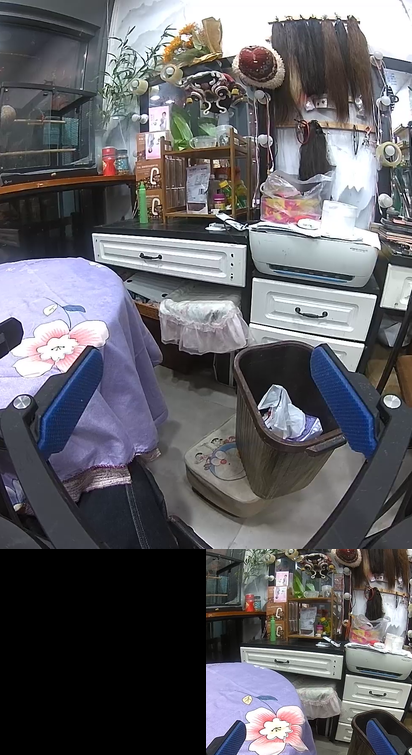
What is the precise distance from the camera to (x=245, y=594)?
4.830ft

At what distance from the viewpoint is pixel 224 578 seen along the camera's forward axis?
1.32 m

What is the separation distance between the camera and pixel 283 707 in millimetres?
331

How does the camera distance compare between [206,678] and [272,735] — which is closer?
[272,735]

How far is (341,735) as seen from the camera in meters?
0.93

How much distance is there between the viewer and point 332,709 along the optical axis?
0.88 meters

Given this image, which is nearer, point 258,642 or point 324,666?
point 324,666

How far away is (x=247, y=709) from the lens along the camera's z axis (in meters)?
0.31

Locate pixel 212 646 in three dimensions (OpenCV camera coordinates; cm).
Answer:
(-115.6, -10.7, 153.3)

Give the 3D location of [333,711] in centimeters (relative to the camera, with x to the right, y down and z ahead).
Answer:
(15.6, 37.0, 88.4)

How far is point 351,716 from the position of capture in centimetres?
88.3

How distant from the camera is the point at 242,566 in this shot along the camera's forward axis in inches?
46.32

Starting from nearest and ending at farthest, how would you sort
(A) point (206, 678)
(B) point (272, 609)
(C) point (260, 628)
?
(A) point (206, 678), (B) point (272, 609), (C) point (260, 628)

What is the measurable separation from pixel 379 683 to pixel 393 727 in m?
0.32

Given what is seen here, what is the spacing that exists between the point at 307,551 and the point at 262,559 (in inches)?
19.69

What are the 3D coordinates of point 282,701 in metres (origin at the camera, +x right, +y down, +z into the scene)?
(-0.068, 0.123, 0.360)

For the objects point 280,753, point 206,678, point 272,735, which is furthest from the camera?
point 206,678

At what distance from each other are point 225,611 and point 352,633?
3.113ft

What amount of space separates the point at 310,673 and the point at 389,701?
53.2 centimetres

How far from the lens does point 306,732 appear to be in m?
0.28

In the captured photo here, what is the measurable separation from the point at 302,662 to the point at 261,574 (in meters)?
1.08

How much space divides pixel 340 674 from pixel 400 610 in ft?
2.51
